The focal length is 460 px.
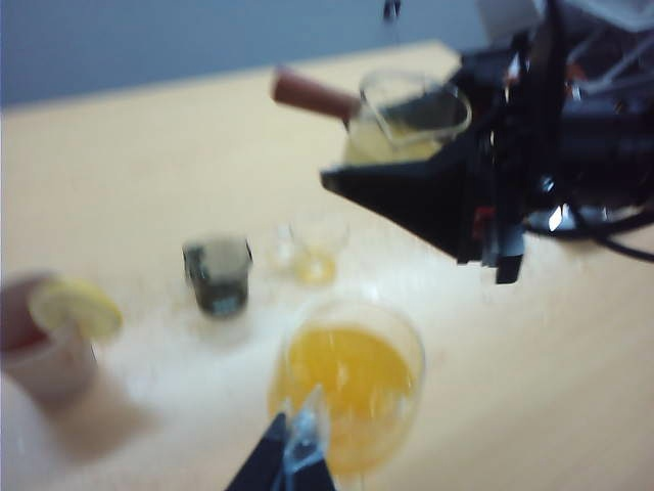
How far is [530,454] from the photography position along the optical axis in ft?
1.276

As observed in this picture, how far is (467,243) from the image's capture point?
22.1 cm

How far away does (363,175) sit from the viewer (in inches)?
9.31

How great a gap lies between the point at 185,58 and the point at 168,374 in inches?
64.15

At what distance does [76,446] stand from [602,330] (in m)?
0.497

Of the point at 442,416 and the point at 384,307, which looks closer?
the point at 442,416

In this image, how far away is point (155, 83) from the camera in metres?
1.748

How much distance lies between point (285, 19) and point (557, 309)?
1.760 metres

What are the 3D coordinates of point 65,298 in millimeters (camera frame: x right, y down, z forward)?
(-179, 34, 310)

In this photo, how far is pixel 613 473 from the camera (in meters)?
0.386

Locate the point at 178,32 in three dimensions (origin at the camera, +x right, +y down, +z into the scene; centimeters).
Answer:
(-56.2, -76.5, 166.4)

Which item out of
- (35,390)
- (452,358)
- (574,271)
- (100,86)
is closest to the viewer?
(35,390)

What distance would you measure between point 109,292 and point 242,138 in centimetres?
29.2

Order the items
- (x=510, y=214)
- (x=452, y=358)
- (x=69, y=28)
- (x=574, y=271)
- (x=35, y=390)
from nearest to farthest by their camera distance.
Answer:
(x=510, y=214) < (x=35, y=390) < (x=452, y=358) < (x=574, y=271) < (x=69, y=28)

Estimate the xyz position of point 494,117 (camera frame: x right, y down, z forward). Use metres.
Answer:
(0.079, -0.065, 0.233)

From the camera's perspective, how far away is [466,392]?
421mm

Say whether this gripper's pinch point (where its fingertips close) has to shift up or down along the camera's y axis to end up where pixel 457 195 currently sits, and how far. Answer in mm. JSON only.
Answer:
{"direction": "up", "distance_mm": 62}

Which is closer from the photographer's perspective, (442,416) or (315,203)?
(442,416)

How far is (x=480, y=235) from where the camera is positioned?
210mm

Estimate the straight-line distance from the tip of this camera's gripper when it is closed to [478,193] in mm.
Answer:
145

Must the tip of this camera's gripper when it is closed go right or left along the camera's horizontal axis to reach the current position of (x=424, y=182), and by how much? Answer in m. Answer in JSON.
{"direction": "right", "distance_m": 0.052}

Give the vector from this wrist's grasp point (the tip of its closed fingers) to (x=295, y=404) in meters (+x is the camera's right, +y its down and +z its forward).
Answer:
(-0.009, 0.032, 0.112)

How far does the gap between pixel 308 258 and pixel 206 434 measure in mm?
207

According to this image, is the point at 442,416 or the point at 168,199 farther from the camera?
the point at 168,199

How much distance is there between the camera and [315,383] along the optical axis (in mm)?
212

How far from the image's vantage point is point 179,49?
1709 millimetres

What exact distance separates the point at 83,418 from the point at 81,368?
1.74 inches
